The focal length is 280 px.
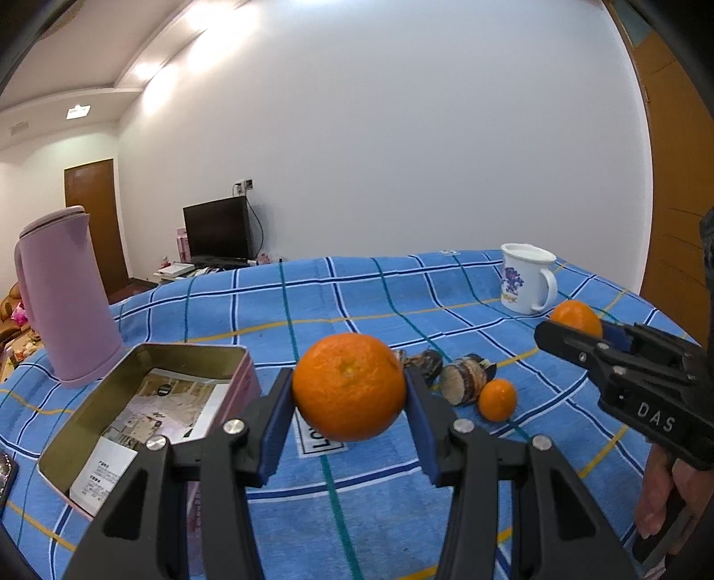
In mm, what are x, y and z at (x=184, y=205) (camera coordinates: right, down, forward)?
(-1525, -924, 2052)

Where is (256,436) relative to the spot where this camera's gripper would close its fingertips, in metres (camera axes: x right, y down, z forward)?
(-0.028, 0.005, -0.058)

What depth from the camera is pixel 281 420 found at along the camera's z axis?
8.9 centimetres

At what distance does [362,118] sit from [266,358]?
1.406m

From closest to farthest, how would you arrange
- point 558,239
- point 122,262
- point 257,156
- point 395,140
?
point 558,239
point 395,140
point 257,156
point 122,262

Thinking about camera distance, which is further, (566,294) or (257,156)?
(257,156)

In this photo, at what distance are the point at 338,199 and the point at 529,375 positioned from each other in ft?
4.627

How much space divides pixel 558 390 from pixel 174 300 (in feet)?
1.713

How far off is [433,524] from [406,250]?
1375mm

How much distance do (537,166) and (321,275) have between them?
122.0cm

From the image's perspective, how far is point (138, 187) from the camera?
2364 mm

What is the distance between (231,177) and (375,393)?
207.4 centimetres

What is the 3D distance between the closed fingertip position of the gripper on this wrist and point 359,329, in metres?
0.218

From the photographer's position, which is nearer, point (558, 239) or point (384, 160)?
point (558, 239)

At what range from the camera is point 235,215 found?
1.653 metres

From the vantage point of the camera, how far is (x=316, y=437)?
0.195 m

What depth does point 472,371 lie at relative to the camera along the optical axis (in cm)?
21.3

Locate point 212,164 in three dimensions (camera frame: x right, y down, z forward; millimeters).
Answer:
(-1078, -1105, 1741)

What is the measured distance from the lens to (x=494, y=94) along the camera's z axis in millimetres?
876

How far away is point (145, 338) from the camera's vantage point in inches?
13.12

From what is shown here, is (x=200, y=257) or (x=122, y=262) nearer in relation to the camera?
(x=200, y=257)

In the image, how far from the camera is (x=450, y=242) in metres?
1.287

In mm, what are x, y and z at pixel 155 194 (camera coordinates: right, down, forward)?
(-2104, -1203, 2219)

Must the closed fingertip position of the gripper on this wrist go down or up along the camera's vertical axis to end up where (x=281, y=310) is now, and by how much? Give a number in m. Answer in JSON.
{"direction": "up", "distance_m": 0.027}

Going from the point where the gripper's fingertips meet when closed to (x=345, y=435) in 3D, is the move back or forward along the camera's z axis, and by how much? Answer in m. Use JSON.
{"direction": "back", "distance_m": 0.038}

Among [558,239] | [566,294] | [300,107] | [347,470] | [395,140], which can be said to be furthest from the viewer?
[300,107]

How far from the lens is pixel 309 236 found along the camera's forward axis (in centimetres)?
162.3
